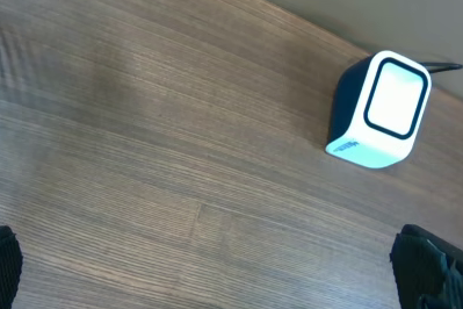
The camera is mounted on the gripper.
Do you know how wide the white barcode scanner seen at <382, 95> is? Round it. 10 centimetres
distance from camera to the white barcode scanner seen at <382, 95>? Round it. 43 centimetres
